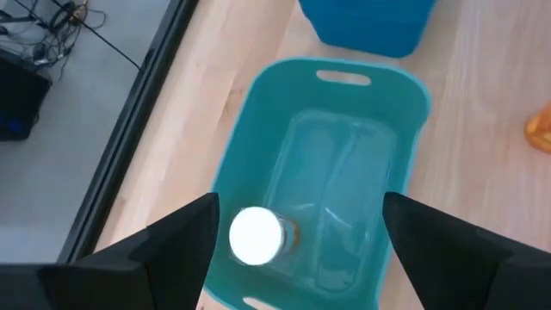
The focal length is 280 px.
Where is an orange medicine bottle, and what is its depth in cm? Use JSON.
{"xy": [535, 124], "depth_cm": 22.9}
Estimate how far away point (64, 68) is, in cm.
198.4
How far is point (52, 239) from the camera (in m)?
1.566
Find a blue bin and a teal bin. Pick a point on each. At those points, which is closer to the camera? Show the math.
Blue bin: at (372, 26), depth ≈ 25.4 cm
Teal bin: at (320, 151), depth ≈ 28.8 cm
Compare the depths: 25.4 < 28.8
Closer: blue bin
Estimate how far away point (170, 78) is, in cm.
39.1
